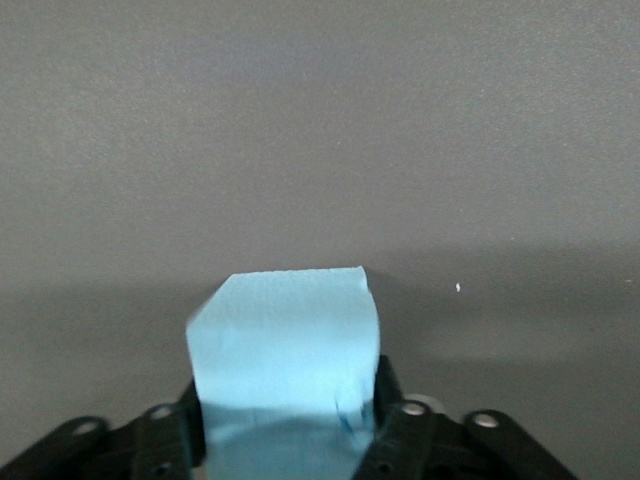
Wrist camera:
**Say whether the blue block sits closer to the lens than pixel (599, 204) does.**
Yes

